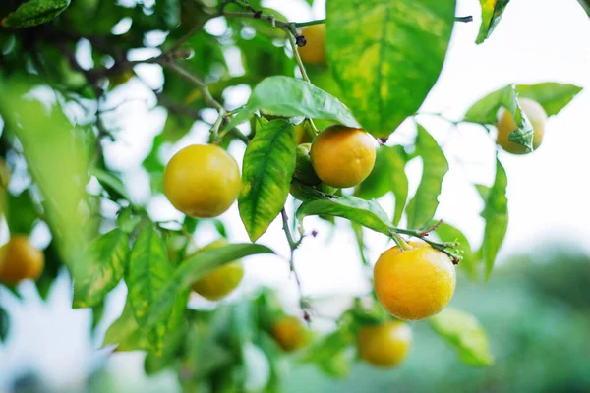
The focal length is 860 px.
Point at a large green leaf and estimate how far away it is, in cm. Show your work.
Pixel: (293, 102)
Endpoints: (250, 98), (349, 110)
Apparent span = sqrt((349 - 250)^2 + (110 - 98)^2) = 100 px
Actual span: about 6.7 cm
Distance from the camera = focal length * actual span / apparent span = 860 * 6.7 / 100 = 57.6 cm
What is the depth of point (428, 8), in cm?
51.3
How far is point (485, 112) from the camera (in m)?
0.78
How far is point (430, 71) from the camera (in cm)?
51.0
